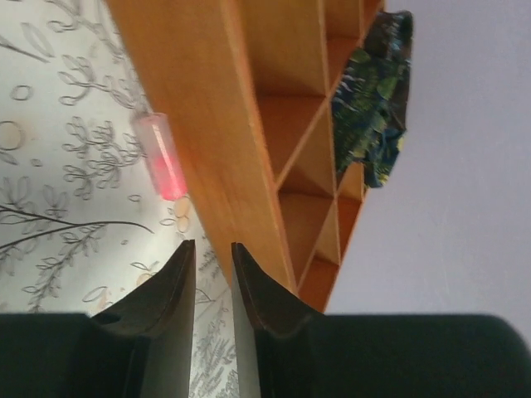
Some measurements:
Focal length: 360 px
[request] Would the gripper still be short of the pink pen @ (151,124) after advancing 7 cm in the direction it points? Reply YES or NO.
[reply] NO
[request] Is the pink pen right of the gripper or left of it? Reply in plain English.
[reply] From what I can see, left.
